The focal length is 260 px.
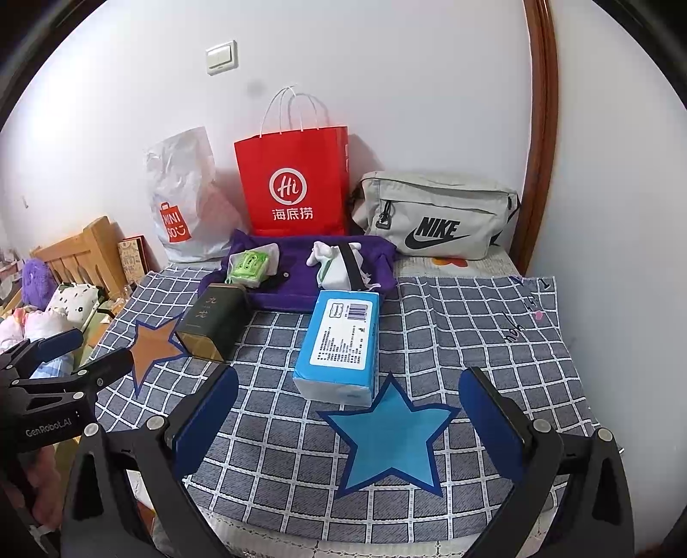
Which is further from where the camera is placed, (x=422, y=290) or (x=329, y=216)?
(x=329, y=216)

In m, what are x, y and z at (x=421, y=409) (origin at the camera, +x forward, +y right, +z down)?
(0.291, 0.088, 0.143)

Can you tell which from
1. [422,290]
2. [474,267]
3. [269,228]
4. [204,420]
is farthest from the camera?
[269,228]

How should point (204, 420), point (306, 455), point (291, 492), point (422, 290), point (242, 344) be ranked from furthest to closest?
point (422, 290) → point (242, 344) → point (306, 455) → point (291, 492) → point (204, 420)

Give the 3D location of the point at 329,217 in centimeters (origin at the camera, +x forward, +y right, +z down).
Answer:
(56.4, -4.3, -16.4)

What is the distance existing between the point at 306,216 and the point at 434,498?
0.56 metres

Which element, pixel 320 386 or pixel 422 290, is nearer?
pixel 320 386

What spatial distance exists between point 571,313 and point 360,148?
0.64m

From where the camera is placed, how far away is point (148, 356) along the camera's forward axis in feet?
1.19

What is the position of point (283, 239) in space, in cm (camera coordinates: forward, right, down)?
(59.3, -15.3, -12.3)

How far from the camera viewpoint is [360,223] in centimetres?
58.5

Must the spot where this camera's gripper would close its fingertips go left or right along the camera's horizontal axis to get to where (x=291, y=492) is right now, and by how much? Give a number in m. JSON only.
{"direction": "left", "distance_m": 0.063}

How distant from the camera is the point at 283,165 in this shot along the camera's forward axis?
19.55 inches

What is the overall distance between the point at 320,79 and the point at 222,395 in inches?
25.87

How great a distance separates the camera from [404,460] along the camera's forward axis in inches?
9.55

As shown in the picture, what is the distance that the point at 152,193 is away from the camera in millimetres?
462

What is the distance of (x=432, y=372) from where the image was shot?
33.1cm

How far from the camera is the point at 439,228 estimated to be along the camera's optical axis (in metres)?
0.52

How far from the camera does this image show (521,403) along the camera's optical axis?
28.0cm

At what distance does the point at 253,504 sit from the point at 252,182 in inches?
23.02

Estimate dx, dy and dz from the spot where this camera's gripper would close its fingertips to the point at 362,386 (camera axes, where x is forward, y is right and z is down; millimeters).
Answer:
(147, 13, 66)

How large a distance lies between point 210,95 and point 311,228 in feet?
1.57

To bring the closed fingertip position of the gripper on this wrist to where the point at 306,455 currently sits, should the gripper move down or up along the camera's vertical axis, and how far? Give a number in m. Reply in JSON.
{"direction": "down", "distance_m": 0.149}

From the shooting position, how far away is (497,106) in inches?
18.02

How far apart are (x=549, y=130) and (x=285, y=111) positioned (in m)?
0.66

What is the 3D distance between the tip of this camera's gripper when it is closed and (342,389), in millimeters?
172
